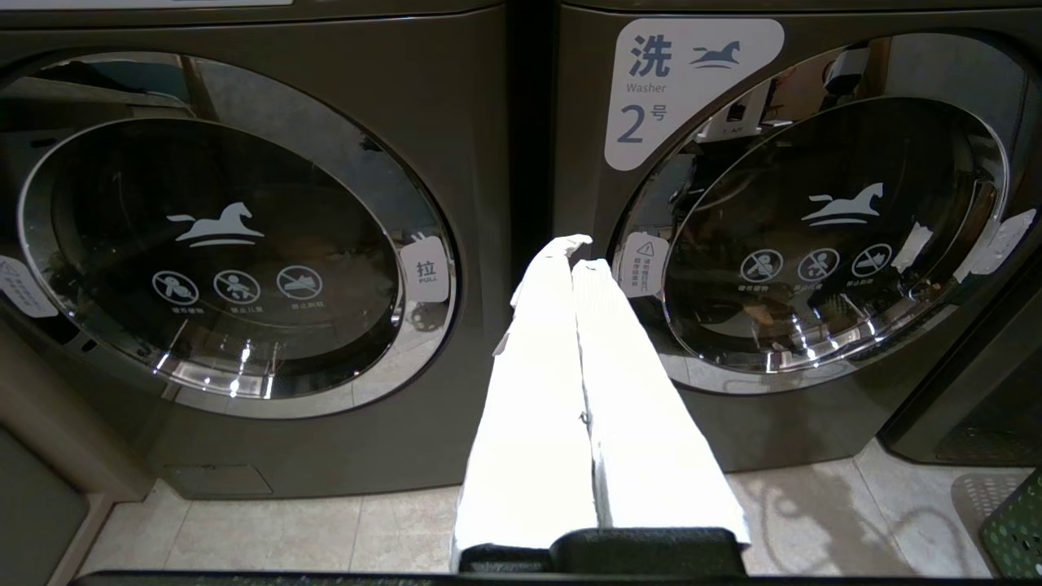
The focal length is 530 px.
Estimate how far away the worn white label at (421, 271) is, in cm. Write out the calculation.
Actual size ≈ 5.5 cm
Edge pixels: (406, 274), (448, 267)
Size in pixels = √((448 - 406)² + (274 - 267)²) = 43 px
Distance from the camera = focal length × actual size / size in pixels = 530 × 5.5 / 43 = 67.8 cm
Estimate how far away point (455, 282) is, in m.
0.697
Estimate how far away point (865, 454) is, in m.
1.105
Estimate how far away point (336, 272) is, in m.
0.675
